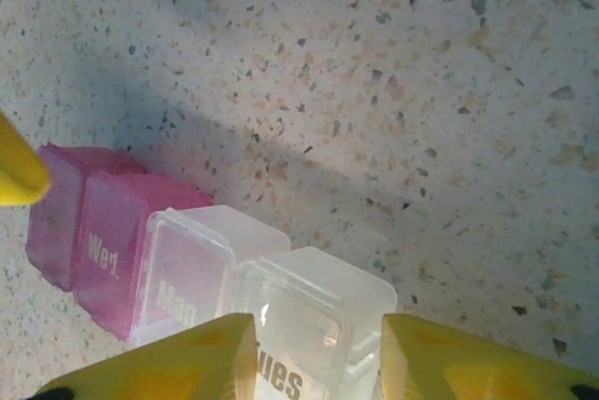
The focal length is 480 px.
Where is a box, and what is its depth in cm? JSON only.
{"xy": [119, 203], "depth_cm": 12.0}
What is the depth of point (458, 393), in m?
0.073
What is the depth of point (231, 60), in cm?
12.7
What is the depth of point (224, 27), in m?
0.129
